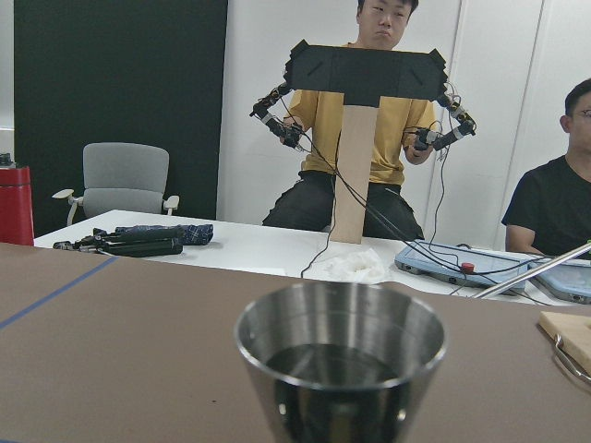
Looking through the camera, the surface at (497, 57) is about 2.309 m away.
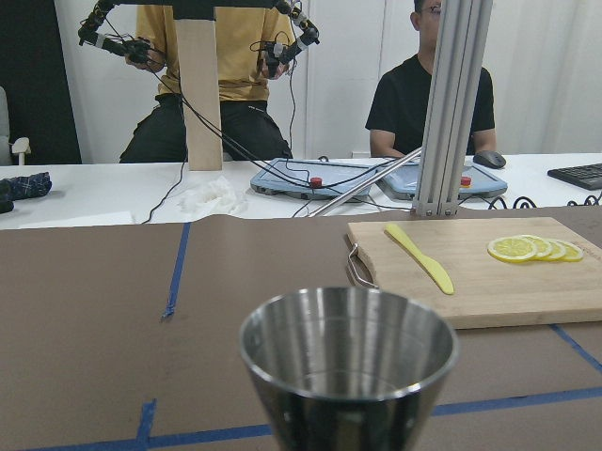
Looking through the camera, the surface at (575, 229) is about 0.685 m away.
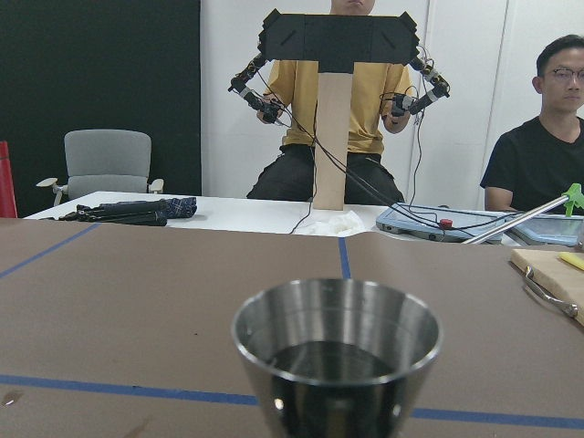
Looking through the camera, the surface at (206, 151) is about 2.524 m away.
